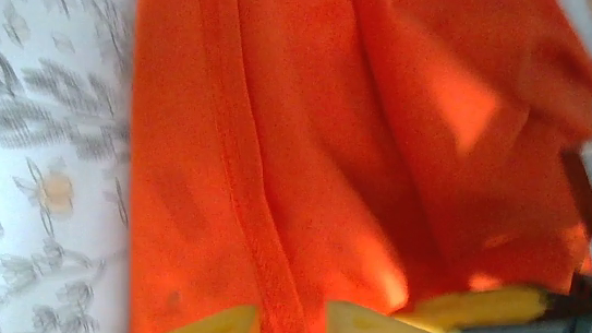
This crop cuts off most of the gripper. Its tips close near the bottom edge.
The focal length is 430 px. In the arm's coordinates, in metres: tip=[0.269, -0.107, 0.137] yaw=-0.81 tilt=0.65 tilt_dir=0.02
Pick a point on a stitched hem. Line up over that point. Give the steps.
Stitched hem: at (249, 190)
Going straight down, the gripper lands at: (188, 254)
Gap right in the picture ≈ 0.023 m
Gap up in the picture ≈ 0.027 m
Picture right, in the arm's axes = (cos(yaw), sin(yaw)) = (cos(-0.81), sin(-0.81)) = (0.689, -0.724)
Picture up, in the arm's axes = (-sin(yaw), cos(yaw)) = (0.724, 0.689)
Move = gap right × picture right + gap up × picture up = 0.023 × (0.689, -0.724) + 0.027 × (0.724, 0.689) = (0.035, 0.002) m
Target = tip + move = (0.269, -0.107) + (0.035, 0.002) = (0.304, -0.105) m
Length of the move = √(0.035² + 0.002²) = 0.035 m
Lined up already (within 0.02 m)? 0.035 ≥ 0.02, so no
